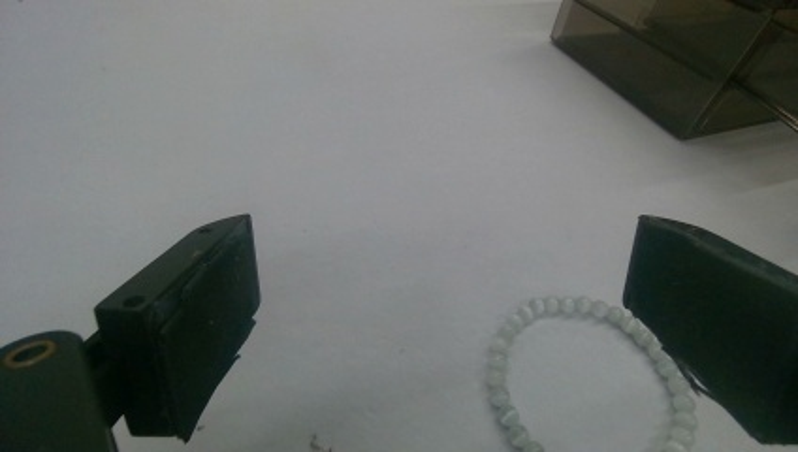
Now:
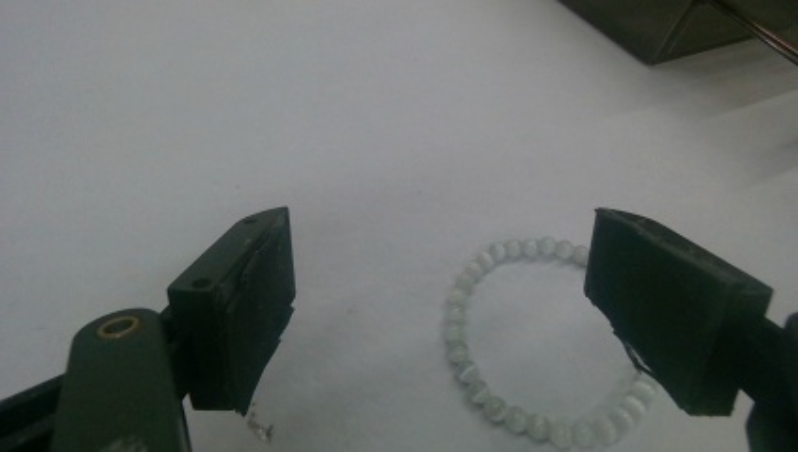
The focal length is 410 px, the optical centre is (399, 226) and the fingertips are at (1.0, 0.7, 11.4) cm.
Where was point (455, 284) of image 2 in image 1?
[497, 334]
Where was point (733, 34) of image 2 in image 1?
[760, 116]
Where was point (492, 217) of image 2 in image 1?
[532, 274]
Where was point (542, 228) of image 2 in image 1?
[579, 288]
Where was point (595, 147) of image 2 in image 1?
[630, 215]
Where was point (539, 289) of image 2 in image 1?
[575, 344]
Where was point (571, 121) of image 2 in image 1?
[607, 189]
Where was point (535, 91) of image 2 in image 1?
[573, 159]
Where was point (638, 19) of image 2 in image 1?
[671, 98]
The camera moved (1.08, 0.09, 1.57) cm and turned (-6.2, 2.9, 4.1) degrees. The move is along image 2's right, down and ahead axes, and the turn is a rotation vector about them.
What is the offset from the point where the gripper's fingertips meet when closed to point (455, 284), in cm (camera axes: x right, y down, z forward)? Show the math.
In image 1: (497, 334)
Lens distortion: small
With the camera's turn undone = (497, 334) rotated by (6.2, -2.9, -4.1) degrees = (479, 281)
Parallax in x = 479 - 455 = 24 px
Pixels from centre = 479 - 399 = 80 px
Depth = (focal length * move right - pixels from centre * move ahead) / parallax = (410 * 1.08 - 80 * 1.57) / 24 = (442.8 - 125.6) / 24 = 317.2 / 24 = 13.2 cm
Right of the camera = (x - centre x) * depth / focal length = (455 - 399) * 13.2 / 410 = 1.8 cm
Down from the camera = (y - centre y) * depth / focal length = (284 - 226) * 13.2 / 410 = 1.9 cm
From the fingertips = (right, down, depth) - fingertips = (1.8, 1.9, 13.2) - (1.0, 0.7, 11.4) = (0.8, 1.2, 1.8) cm
Between the fingers? maybe
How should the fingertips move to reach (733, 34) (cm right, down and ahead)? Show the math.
In image 1: (760, 116)
Lens distortion: small
With the camera's turn undone = (760, 116) rotated by (6.2, -2.9, -4.1) degrees = (727, 48)
Parallax in y = 48 - 34 = 14 px
Pixels from centre = 48 - 226 = -178 px
Depth = (focal length * move down - pixels from centre * move ahead) / parallax = (410 * 0.09 - (-178) * 1.57) / 14 = (36.9 - (-279.46)) / 14 = 316.36 / 14 = 22.6 cm
Right of the camera ≈ 18.6 cm
Down from the camera ≈ -10.7 cm
From the fingertips = (right, down, depth) - fingertips = (18.6, -10.7, 22.6) - (1.0, 0.7, 11.4) = (17.6, -11.4, 11.2) cm
Between the fingers? no
